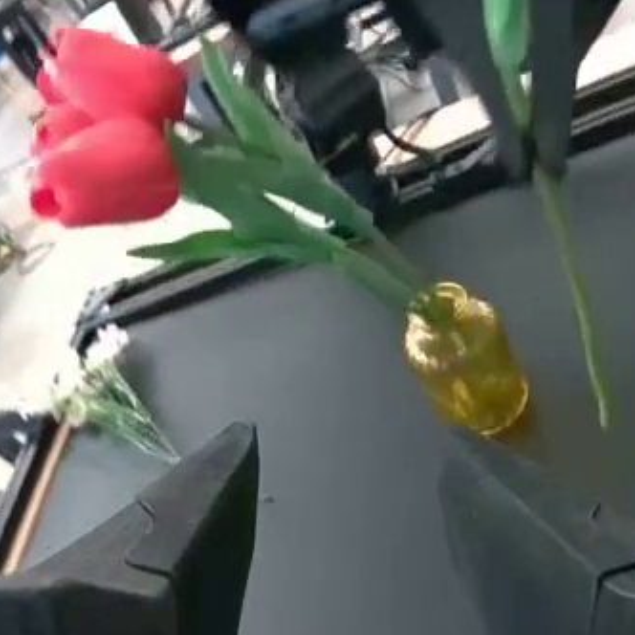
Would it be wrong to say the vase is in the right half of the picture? No
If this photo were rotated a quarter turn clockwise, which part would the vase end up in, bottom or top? Bottom
